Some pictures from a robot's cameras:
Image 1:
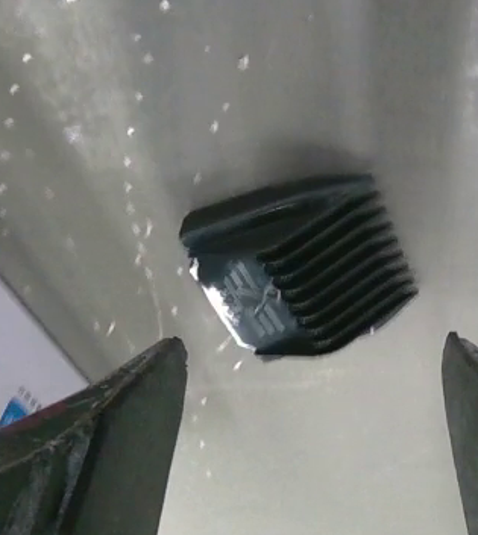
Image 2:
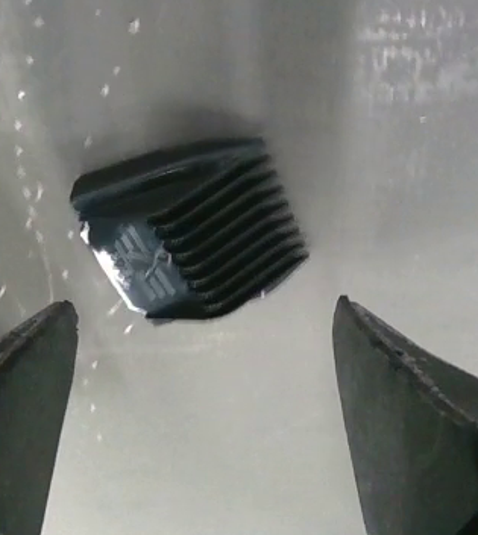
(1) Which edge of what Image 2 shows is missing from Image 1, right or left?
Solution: Right
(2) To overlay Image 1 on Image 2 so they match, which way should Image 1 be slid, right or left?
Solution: Left
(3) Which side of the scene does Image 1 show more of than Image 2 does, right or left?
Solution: Left
